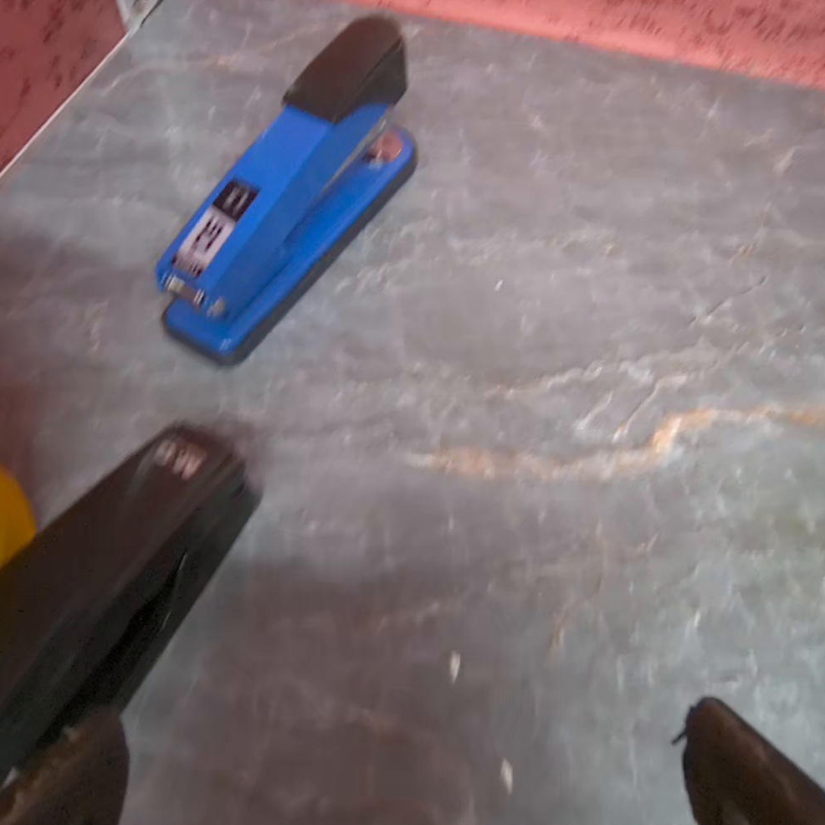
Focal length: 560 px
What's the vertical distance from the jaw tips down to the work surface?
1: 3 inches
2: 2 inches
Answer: 1
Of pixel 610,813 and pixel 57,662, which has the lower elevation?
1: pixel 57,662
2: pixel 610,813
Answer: 2
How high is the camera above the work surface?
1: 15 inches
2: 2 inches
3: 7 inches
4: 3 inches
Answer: 3
